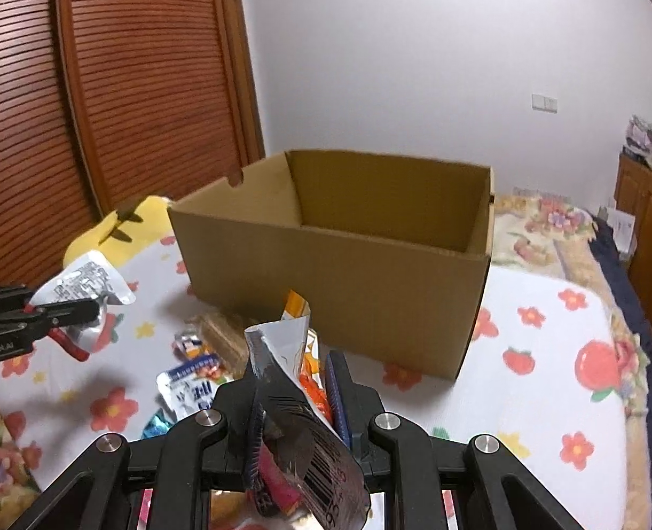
| camera depth of pixel (498,161) | 181.6 cm |
| Euclidean pixel (103,213)–pixel (522,147) | 216.6 cm |
| more remote of pixel (509,389) and pixel (178,103) | pixel (178,103) |
| closest to lens, pixel (379,384) or pixel (161,248) | pixel (379,384) |
| nearer item, pixel (103,213) vs pixel (522,147) | pixel (103,213) |
| true distance pixel (498,161) to pixel (161,248) | 200.6 cm |
